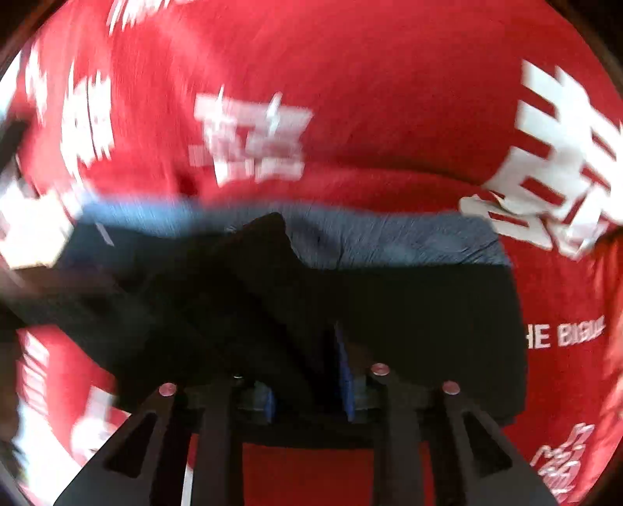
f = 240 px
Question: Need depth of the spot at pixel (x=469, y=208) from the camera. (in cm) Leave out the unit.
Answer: 22.0

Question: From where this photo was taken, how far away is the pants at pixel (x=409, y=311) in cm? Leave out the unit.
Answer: 17.5

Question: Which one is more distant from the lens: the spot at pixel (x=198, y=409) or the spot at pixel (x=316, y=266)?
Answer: spot at pixel (x=316, y=266)

